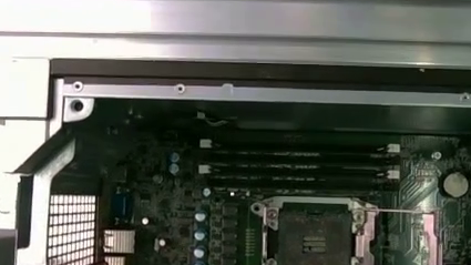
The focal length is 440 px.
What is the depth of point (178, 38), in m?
0.39
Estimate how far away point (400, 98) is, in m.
0.21
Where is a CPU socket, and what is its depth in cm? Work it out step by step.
Position in the image: (317, 238)
Opposite edges: (262, 240), (371, 240)
Span in pixels = 371 − 262 = 109 px
Real span ≈ 8.7 cm
Distance = focal length × real span / span in pixels = 440 × 8.7 / 109 = 35.1 cm
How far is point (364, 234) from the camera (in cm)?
34.9
